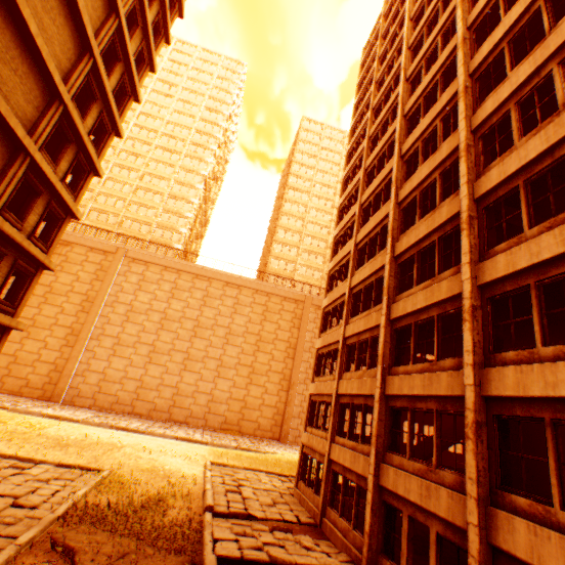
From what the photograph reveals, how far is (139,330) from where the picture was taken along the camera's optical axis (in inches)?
1578

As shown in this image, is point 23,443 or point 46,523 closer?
point 46,523

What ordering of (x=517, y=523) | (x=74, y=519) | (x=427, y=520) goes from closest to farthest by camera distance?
(x=517, y=523) → (x=427, y=520) → (x=74, y=519)

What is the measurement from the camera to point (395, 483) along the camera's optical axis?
1084 centimetres

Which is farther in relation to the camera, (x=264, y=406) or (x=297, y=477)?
(x=264, y=406)

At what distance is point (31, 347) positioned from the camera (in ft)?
122

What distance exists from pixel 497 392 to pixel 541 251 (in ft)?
11.5

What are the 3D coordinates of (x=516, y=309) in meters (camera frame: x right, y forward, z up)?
(8.01, 10.88, -0.90)

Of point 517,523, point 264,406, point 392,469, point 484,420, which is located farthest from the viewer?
point 264,406

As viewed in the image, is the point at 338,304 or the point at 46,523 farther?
the point at 338,304

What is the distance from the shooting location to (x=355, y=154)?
85.8ft

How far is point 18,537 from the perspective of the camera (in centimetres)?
1058

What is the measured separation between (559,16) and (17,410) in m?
39.0

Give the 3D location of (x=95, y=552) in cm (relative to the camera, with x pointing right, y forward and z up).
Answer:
(-543, 1027, -786)

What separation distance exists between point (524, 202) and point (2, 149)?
1728cm

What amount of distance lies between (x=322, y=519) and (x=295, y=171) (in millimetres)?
57900

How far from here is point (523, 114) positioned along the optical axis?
10.5m

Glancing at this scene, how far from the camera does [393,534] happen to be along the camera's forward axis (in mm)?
10679

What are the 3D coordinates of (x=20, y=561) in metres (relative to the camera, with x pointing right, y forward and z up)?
(-7.17, 9.77, -7.64)

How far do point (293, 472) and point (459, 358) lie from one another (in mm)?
22052

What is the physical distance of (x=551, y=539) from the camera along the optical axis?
596cm

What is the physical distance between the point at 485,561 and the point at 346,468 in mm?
8077

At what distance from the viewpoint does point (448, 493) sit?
855 centimetres
